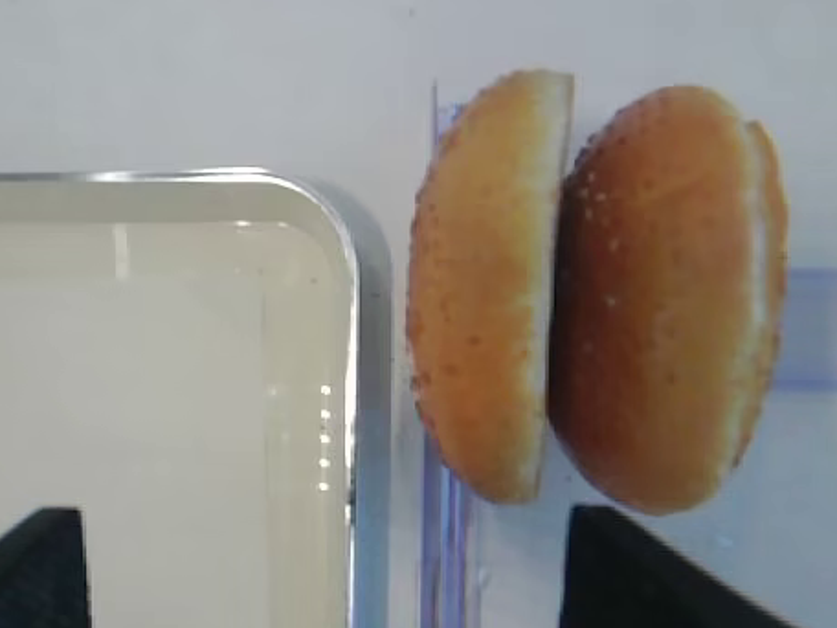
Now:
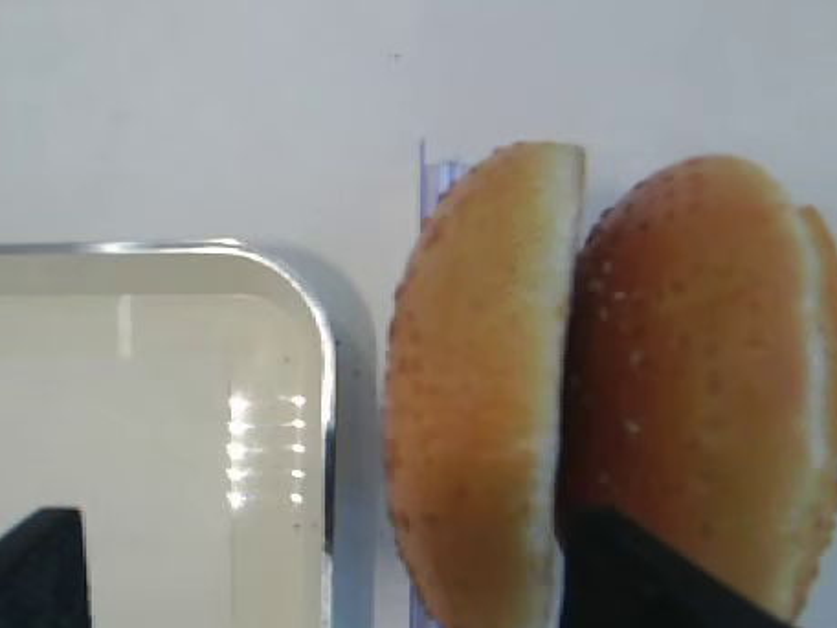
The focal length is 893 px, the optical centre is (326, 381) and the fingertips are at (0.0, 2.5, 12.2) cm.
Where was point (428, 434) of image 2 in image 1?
[445, 297]
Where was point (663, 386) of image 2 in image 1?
[635, 265]
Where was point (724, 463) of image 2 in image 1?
[683, 322]
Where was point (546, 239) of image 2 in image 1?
[542, 141]
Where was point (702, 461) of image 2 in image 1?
[666, 322]
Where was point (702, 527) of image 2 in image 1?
[664, 376]
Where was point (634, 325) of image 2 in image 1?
[613, 219]
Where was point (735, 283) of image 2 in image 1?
[692, 179]
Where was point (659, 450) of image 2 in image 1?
[632, 317]
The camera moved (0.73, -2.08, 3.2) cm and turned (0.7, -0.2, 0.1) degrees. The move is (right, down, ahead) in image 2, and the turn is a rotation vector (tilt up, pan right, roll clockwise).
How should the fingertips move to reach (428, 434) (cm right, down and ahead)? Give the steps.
In image 1: (445, 297)
Lens distortion: small
Corrected for the turn = (445, 297) rotated by (-0.7, 0.2, -0.1) degrees = (448, 308)
Disparity in y = 308 − 434 = -126 px
Pixels from centre = 308 − 381 = -73 px
Depth = (focal length × move down − pixels from centre × move ahead) ÷ disparity = (893 × (-2.08) − (-73) × 3.2) ÷ (-126) = (-1857.44 − (-233.6)) ÷ (-126) = -1623.84 ÷ (-126) = 12.9 cm
Right of the camera = (x − centre x) × depth ÷ focal length = (428 − 326) × 12.9 ÷ 893 = 1.5 cm
Down from the camera = (y − centre y) × depth ÷ focal length = (434 − 381) × 12.9 ÷ 893 = 0.8 cm
From the fingertips = (right, down, depth) − fingertips = (1.5, 0.8, 12.9) − (0.0, 2.5, 12.2) = (1.5, -1.7, 0.7) cm
Would the fingertips close on that exact spot? maybe
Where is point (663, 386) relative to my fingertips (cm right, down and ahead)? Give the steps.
In image 1: (635, 265)
Lens distortion: small
Corrected for the turn = (635, 265) rotated by (-0.7, 0.2, -0.1) degrees = (638, 275)
Disparity in y = 275 − 386 = -111 px
Pixels from centre = 275 − 381 = -106 px
Depth = (focal length × move down − pixels from centre × move ahead) ÷ disparity = (893 × (-2.08) − (-106) × 3.2) ÷ (-111) = (-1857.44 − (-339.2)) ÷ (-111) = -1518.24 ÷ (-111) = 13.7 cm
Right of the camera = (x − centre x) × depth ÷ focal length = (663 − 326) × 13.7 ÷ 893 = 5.2 cm
Down from the camera = (y − centre y) × depth ÷ focal length = (386 − 381) × 13.7 ÷ 893 = 0.1 cm
From the fingertips = (right, down, depth) − fingertips = (5.2, 0.1, 13.7) − (0.0, 2.5, 12.2) = (5.2, -2.4, 1.5) cm
Would the fingertips close on that exact spot? no
